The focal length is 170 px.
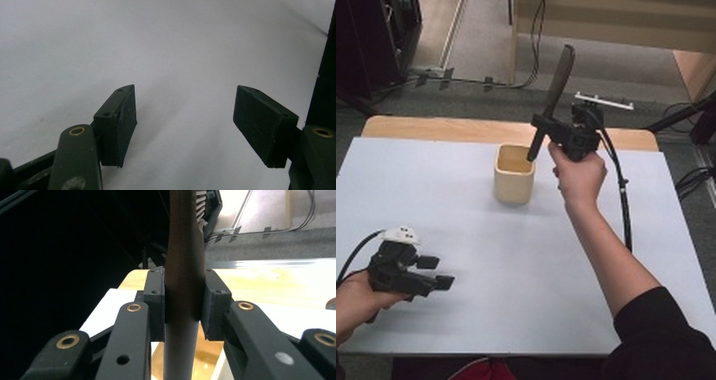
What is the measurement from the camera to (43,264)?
970mm

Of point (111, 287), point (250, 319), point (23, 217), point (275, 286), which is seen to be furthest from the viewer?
point (111, 287)

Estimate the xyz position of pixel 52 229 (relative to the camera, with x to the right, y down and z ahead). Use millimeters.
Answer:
(-663, -317, 986)

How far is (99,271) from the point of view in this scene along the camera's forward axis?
48.88 inches

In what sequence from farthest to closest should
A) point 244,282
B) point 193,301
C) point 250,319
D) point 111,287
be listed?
1. point 111,287
2. point 244,282
3. point 193,301
4. point 250,319

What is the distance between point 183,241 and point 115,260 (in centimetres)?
133.9

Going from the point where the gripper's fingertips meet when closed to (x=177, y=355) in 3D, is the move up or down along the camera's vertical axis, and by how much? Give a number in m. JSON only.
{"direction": "down", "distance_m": 0.035}

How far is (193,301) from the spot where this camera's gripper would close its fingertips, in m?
0.024

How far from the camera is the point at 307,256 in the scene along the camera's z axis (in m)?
1.077

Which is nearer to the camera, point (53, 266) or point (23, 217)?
point (23, 217)

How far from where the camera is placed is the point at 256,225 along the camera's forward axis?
1.496m

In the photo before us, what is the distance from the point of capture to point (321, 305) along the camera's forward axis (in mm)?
263

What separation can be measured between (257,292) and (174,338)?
290mm

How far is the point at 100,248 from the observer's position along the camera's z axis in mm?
1230

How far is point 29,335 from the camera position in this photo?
0.952 meters

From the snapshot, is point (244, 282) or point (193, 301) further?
point (244, 282)

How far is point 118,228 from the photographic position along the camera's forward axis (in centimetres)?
133.7

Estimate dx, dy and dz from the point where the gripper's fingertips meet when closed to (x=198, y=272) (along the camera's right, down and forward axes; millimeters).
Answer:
(6, -13, -28)

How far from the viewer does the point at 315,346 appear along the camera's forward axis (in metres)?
0.057

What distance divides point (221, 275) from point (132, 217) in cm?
113.4

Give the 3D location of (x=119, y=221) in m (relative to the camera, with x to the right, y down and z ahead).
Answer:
(-0.376, -0.495, 1.335)

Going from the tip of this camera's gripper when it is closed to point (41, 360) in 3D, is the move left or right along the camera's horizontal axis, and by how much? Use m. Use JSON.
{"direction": "left", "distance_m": 0.046}

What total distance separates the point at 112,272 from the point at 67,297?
1.214 feet

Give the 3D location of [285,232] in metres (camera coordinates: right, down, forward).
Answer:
(0.880, -0.395, 1.284)

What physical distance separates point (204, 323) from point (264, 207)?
75.04 inches

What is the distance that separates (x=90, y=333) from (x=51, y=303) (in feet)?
2.444

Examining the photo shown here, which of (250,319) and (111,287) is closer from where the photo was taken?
(250,319)
